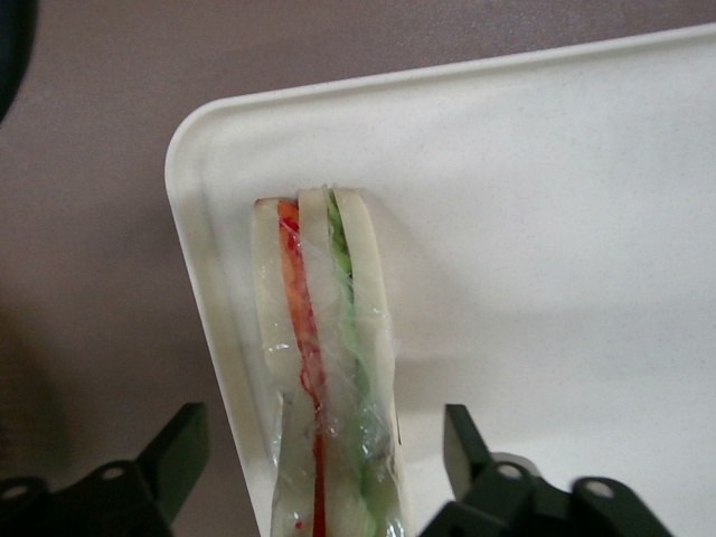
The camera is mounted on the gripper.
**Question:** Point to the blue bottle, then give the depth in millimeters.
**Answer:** I can't find the blue bottle in this picture.

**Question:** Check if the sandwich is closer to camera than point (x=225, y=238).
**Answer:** yes

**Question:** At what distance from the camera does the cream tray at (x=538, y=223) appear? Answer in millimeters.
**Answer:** The cream tray at (x=538, y=223) appears at a camera distance of 186 mm.

